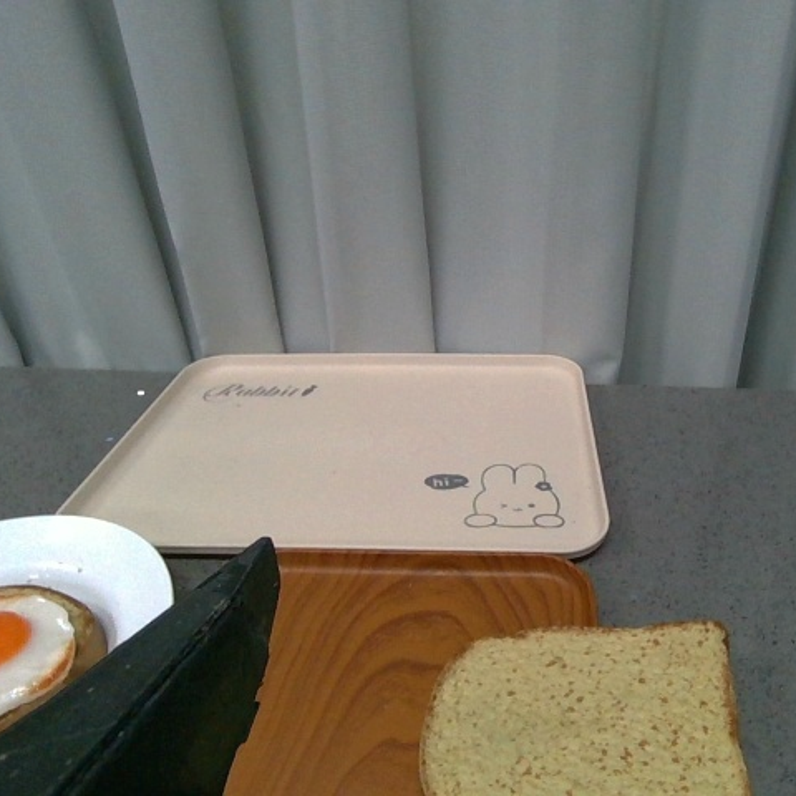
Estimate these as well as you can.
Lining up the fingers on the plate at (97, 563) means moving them 24.1 centimeters left and 21.0 centimeters down.
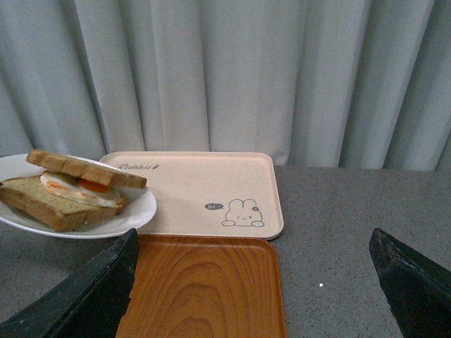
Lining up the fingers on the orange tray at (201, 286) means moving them 4.0 centimeters left and 23.3 centimeters down.
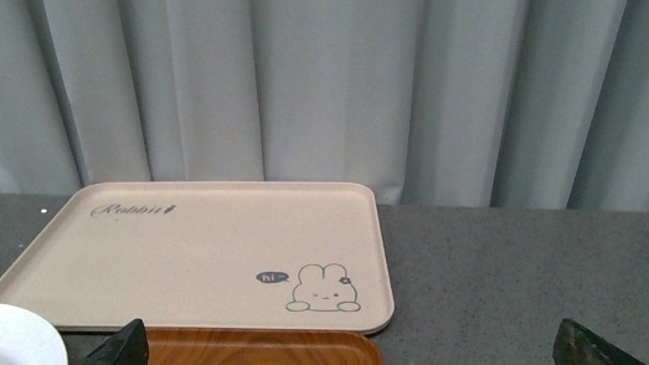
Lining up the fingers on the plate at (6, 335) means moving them 24.7 centimeters left and 21.0 centimeters down.
